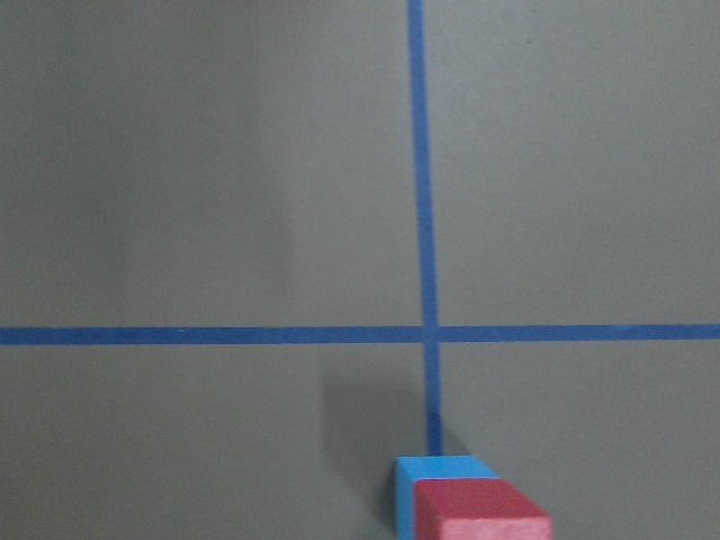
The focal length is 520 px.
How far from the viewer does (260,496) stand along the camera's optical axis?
0.320 metres

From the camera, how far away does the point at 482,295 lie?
0.343 m

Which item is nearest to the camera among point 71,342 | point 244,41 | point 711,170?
point 71,342

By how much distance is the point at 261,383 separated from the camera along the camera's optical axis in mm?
324

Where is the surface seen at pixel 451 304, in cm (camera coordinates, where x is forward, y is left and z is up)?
(34.0, -6.0, -2.1)

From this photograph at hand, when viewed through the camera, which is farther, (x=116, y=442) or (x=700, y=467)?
(x=700, y=467)

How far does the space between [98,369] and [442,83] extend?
28.4 cm

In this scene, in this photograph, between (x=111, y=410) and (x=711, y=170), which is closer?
(x=111, y=410)

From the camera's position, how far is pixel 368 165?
1.116ft

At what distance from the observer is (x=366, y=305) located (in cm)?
33.4

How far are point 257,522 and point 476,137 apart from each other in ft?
0.928

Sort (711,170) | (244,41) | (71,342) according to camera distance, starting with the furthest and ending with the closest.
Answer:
(711,170) > (244,41) > (71,342)

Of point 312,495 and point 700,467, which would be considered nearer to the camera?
point 312,495

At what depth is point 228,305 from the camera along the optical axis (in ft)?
1.066

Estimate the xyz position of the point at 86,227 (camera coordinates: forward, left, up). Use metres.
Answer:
(0.320, 0.168, 0.027)

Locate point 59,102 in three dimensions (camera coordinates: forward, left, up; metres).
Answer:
(0.326, 0.188, 0.106)

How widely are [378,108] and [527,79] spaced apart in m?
0.105

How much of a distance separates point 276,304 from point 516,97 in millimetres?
213

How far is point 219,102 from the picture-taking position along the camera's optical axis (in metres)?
0.333

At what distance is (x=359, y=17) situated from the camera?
1.136 feet

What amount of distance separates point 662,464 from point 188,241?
34.4 centimetres

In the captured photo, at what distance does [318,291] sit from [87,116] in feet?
0.597

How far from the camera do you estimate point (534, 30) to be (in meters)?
0.359
